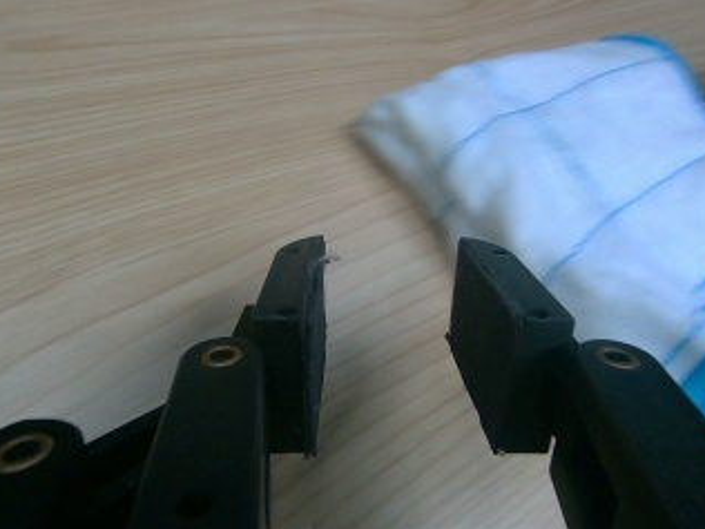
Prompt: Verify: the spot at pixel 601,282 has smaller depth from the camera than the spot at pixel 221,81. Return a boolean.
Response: true

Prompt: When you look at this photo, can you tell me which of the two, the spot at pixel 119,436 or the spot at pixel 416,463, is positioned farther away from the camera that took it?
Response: the spot at pixel 416,463

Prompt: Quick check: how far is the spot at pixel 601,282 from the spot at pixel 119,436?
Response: about 12.2 cm

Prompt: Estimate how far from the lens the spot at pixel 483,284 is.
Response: about 8.6 cm

